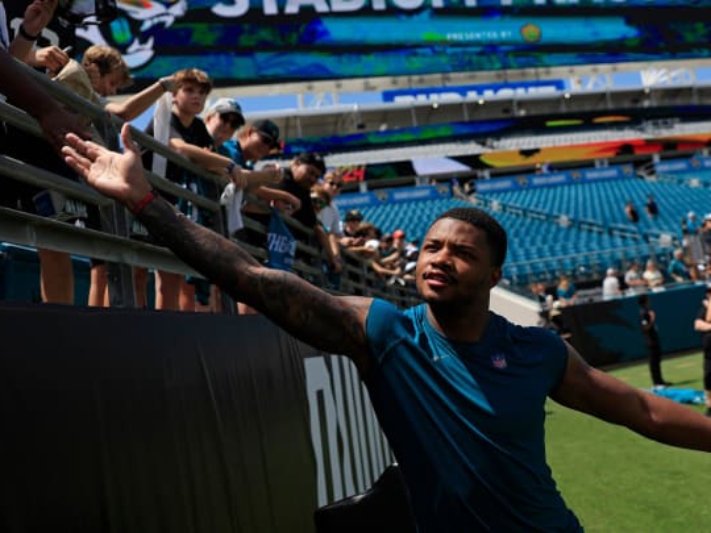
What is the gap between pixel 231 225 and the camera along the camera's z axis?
483 centimetres

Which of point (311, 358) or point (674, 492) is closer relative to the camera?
point (311, 358)

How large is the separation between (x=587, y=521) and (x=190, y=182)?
371 centimetres

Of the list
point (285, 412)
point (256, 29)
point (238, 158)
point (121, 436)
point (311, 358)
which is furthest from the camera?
point (256, 29)

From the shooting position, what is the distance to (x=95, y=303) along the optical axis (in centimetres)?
380

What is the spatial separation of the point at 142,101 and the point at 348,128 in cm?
4464

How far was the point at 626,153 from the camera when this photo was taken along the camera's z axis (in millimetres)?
46179

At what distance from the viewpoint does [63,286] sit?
3471 mm

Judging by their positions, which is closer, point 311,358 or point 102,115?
point 102,115

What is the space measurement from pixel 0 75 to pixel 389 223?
30670 millimetres

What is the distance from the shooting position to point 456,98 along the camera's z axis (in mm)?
46620

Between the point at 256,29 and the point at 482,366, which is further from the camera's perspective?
the point at 256,29

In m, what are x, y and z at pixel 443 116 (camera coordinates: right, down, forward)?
(5.63, -9.64, 49.18)

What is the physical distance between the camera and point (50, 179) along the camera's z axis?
8.96ft

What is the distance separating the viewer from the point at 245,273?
227 cm

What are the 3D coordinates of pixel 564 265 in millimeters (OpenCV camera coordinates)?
(6551, -42, 23850)

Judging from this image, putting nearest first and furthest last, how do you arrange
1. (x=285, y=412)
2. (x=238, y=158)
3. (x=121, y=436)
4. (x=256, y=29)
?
1. (x=121, y=436)
2. (x=285, y=412)
3. (x=238, y=158)
4. (x=256, y=29)

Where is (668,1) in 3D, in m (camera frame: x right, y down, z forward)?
(16.22, -13.74, 39.15)

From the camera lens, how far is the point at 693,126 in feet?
156

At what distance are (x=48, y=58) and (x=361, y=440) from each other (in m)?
3.37

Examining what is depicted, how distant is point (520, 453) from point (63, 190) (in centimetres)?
183

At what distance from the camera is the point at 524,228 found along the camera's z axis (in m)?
31.0

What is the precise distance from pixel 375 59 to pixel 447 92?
34.7 ft
